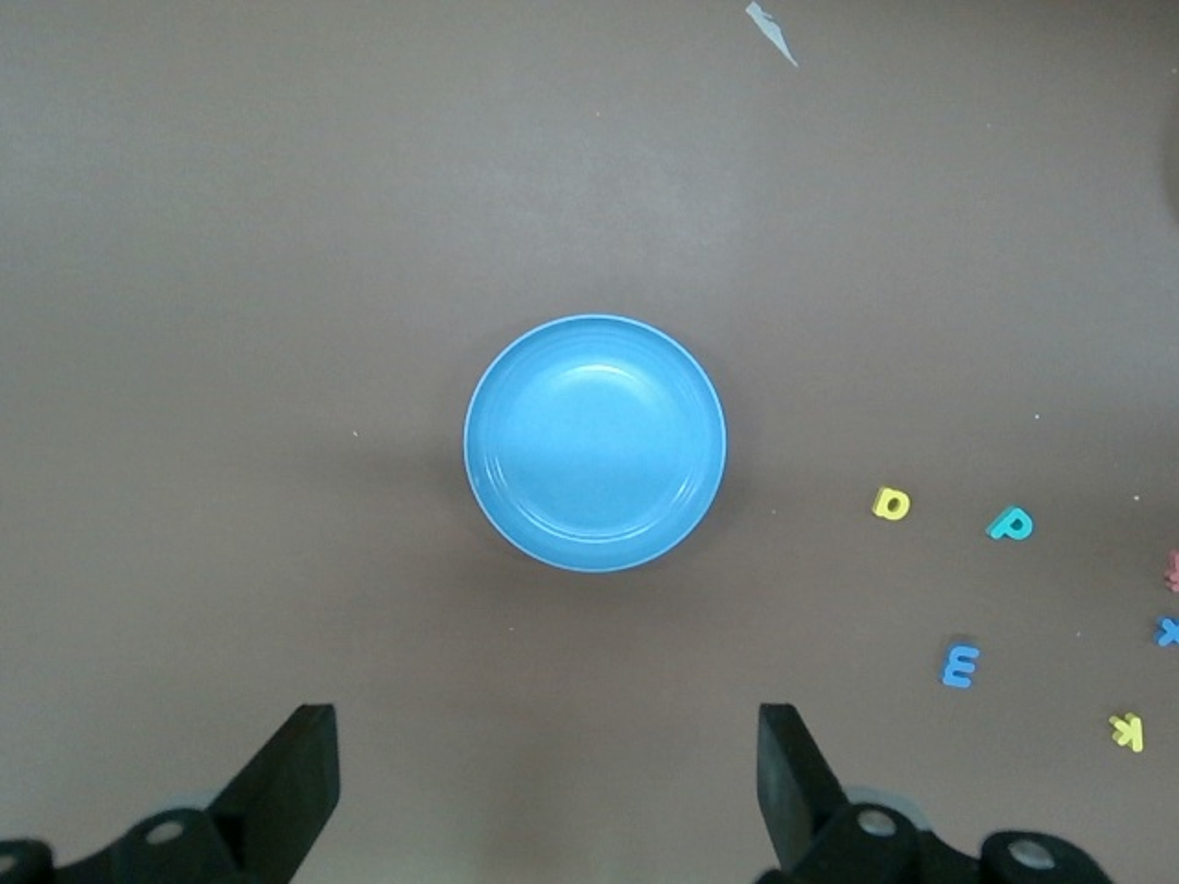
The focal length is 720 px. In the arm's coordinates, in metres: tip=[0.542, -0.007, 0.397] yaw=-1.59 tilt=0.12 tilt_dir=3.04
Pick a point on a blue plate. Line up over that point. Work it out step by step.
Blue plate: at (595, 418)
Spot straight below the gripper: (586, 422)
Error right in the image ≈ 0.007 m
Error up in the image ≈ 0.002 m
Image right, in the arm's axes = (cos(yaw), sin(yaw)) = (cos(-1.59), sin(-1.59)) = (-0.019, -1.000)
Image up, in the arm's axes = (-sin(yaw), cos(yaw)) = (1.000, -0.019)
Move = error right × image right + error up × image up = 0.007 × (-0.019, -1.000) + 0.002 × (1.000, -0.019) = (0.002, -0.007) m
Target = tip + move = (0.542, -0.007) + (0.002, -0.007) = (0.544, -0.014) m
Length of the move = √(0.002² + (-0.007)²) = 0.007 m
Lined up to begin with (within 0.02 m)? 0.007 < 0.02, so yes
